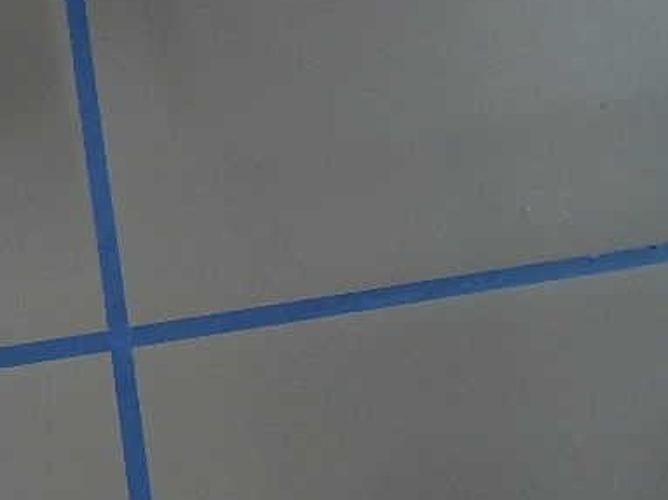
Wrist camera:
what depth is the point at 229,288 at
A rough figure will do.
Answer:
roughly 0.39 m
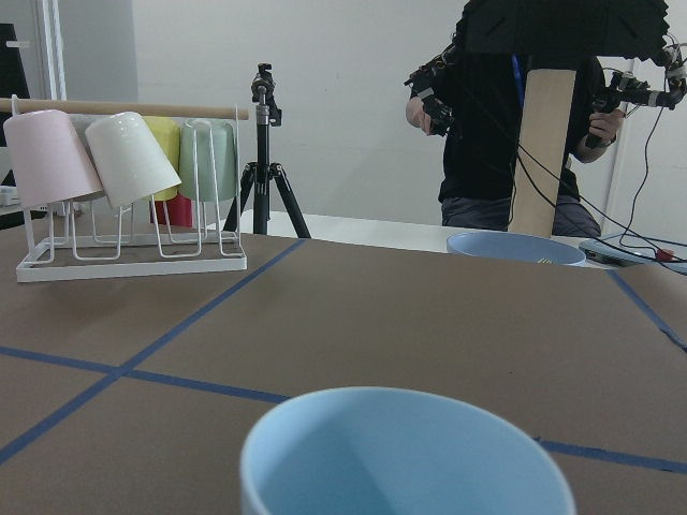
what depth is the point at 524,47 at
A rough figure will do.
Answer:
roughly 1.11 m
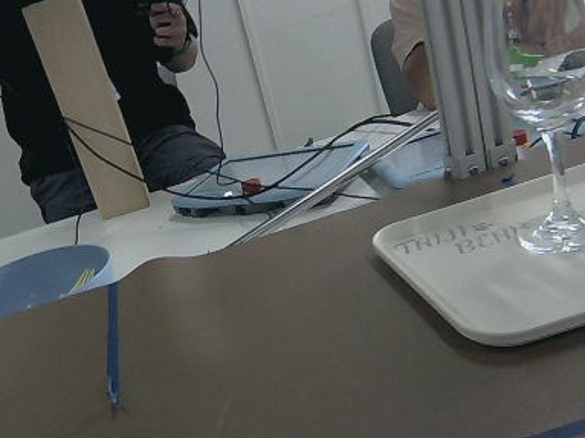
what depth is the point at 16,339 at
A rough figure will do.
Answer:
roughly 0.63 m
